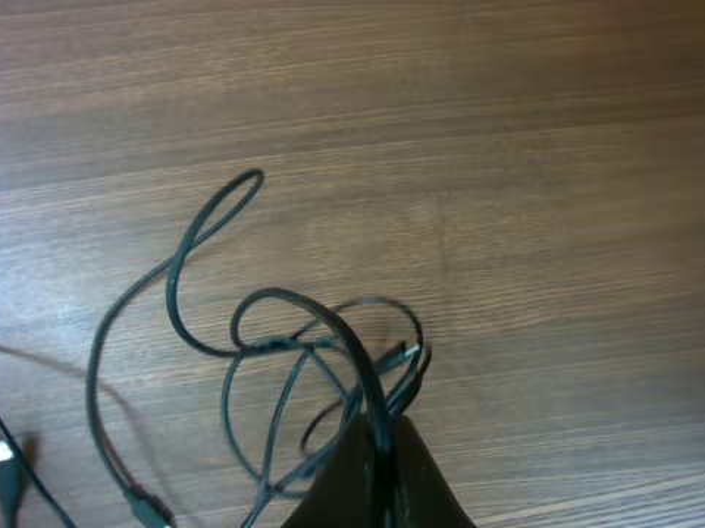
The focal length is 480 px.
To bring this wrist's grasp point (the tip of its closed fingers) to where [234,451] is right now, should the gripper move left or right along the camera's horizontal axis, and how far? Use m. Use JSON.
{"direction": "left", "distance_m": 0.083}

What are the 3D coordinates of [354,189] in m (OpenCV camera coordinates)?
(0.002, -0.053, 0.342)

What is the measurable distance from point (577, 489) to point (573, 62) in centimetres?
31.1

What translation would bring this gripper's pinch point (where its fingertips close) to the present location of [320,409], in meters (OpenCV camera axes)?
(-0.026, 0.063, 0.226)

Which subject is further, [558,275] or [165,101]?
[165,101]

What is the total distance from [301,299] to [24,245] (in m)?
0.20

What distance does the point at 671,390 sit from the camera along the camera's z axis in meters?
0.32

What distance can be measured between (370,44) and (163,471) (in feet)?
1.10

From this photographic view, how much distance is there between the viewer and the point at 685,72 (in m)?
0.35

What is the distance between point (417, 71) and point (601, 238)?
0.603 ft

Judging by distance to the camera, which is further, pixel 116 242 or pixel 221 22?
pixel 221 22

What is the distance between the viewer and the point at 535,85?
0.35 metres

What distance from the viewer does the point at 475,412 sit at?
31.9 centimetres

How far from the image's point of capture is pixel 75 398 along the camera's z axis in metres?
0.33

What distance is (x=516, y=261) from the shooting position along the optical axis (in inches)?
13.11

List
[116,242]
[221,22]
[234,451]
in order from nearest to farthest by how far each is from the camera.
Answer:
[234,451] → [116,242] → [221,22]

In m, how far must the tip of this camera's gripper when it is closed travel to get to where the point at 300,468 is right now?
0.25

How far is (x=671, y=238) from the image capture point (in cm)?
33.3

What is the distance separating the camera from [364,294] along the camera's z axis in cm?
33.2

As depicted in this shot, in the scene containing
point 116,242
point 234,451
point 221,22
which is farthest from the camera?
point 221,22

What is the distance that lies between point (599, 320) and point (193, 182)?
0.30m

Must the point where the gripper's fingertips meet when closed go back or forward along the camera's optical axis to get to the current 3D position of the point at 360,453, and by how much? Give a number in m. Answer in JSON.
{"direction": "back", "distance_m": 0.021}

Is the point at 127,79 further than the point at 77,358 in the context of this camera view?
Yes

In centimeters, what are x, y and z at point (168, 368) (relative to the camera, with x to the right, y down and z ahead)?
(-12.3, 7.0, 32.7)

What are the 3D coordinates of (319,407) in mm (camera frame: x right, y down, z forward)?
(-21, 96, 321)

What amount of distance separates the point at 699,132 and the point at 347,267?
0.29m

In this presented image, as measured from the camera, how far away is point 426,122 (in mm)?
349
